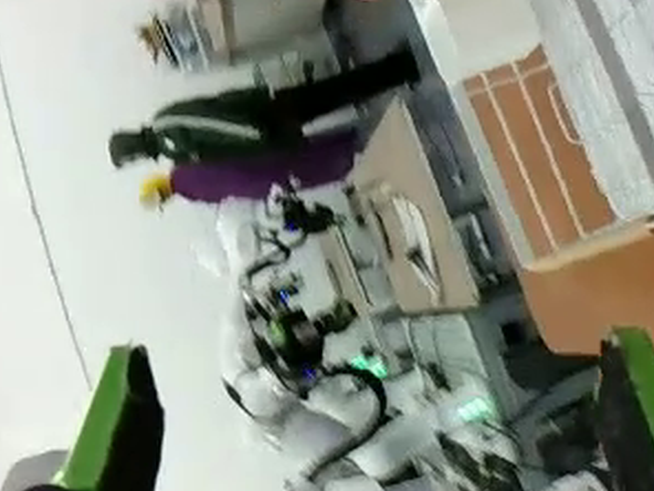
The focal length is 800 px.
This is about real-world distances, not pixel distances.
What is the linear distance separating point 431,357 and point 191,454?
11.252 ft

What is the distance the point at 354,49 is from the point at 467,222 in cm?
351.6

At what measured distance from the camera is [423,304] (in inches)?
102.89

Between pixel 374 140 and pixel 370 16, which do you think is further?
pixel 370 16

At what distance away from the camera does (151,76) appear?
238.01 inches

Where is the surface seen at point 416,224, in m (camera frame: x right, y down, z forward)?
(0.265, -0.061, 2.371)

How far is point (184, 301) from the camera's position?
5.760 meters

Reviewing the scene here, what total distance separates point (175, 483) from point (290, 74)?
10.017ft

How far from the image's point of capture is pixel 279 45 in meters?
5.771

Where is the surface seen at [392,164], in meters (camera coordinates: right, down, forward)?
(0.198, -0.244, 2.425)

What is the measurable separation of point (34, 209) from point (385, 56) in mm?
2950

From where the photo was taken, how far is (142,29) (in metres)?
6.095

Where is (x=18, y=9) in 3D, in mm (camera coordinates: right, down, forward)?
(-2528, -1845, 5975)

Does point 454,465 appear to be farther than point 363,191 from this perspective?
No

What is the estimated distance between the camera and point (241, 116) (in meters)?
4.103

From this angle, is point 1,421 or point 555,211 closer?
point 555,211

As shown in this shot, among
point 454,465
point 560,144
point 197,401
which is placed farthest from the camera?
point 197,401

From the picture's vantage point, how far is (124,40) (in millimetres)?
6073

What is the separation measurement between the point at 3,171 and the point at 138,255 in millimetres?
1259

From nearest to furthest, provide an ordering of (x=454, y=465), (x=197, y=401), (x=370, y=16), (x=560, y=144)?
1. (x=560, y=144)
2. (x=454, y=465)
3. (x=370, y=16)
4. (x=197, y=401)

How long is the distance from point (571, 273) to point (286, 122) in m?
3.256

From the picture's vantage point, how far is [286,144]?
4.276 metres

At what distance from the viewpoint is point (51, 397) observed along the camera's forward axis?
5.493 metres
